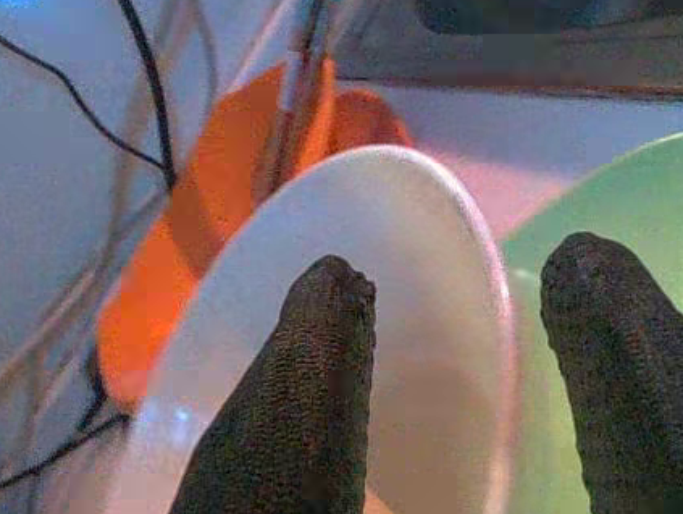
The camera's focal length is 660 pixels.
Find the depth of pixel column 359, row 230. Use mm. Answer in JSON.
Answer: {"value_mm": 174}
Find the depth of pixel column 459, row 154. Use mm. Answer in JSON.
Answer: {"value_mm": 301}
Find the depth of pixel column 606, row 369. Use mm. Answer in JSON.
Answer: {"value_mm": 72}
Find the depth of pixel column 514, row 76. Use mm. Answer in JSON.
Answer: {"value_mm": 289}
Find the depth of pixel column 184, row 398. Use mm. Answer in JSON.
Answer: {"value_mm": 204}
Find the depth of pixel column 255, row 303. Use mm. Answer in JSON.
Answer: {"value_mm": 195}
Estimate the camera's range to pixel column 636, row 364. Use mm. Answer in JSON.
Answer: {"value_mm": 67}
